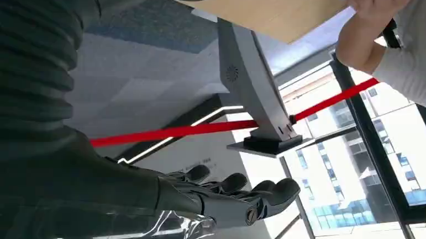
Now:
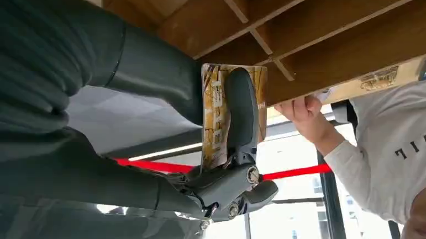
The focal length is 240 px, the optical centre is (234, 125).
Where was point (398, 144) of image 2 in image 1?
out of view
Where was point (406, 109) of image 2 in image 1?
out of view
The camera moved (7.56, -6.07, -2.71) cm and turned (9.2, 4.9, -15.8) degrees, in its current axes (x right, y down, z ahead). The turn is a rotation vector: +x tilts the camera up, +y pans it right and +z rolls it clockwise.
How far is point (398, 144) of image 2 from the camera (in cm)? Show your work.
In image 1: out of view, so can't triangulate
Estimated depth ≈ 71.0 cm
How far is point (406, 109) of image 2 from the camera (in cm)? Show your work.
In image 1: out of view, so can't triangulate
Estimated depth ≈ 73.5 cm
